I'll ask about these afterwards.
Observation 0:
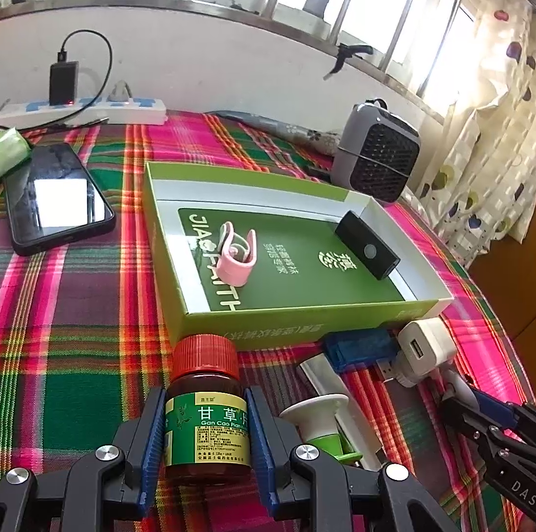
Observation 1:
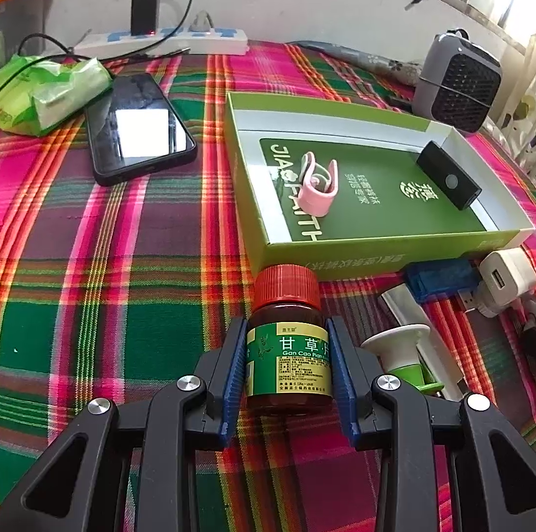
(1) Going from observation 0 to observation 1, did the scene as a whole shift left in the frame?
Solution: no
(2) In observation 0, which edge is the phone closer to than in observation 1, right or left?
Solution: left
